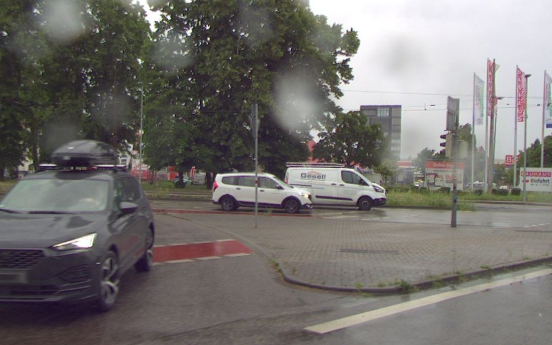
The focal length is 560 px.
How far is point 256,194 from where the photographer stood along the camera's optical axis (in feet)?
79.5

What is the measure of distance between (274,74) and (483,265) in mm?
41979

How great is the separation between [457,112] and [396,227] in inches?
190

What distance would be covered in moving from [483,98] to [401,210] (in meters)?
36.4

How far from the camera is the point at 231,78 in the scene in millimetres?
49211

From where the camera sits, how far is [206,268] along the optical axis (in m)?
9.38

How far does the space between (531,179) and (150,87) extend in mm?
35253

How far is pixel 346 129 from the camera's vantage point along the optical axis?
59711 mm

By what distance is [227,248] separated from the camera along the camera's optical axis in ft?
39.7

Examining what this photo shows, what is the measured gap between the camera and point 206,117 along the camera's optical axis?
4853 centimetres

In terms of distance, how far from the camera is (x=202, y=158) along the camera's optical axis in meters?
48.3

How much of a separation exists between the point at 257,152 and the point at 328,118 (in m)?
12.4

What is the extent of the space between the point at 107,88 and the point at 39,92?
1103cm

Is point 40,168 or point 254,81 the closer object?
point 40,168

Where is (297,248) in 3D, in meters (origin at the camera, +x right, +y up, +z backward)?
(0.46, -1.60, -12.49)

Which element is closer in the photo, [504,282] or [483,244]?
[504,282]

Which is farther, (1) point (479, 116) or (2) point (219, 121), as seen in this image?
(1) point (479, 116)

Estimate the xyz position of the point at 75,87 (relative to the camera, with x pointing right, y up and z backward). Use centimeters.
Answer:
(-2114, 869, -5748)

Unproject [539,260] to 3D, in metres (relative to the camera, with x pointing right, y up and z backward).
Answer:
(5.16, -1.66, -11.68)

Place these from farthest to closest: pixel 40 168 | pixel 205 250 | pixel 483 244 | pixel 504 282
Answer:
1. pixel 483 244
2. pixel 205 250
3. pixel 504 282
4. pixel 40 168

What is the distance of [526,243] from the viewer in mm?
14580

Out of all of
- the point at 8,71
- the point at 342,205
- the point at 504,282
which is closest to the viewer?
the point at 504,282

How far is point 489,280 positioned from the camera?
8.96 m
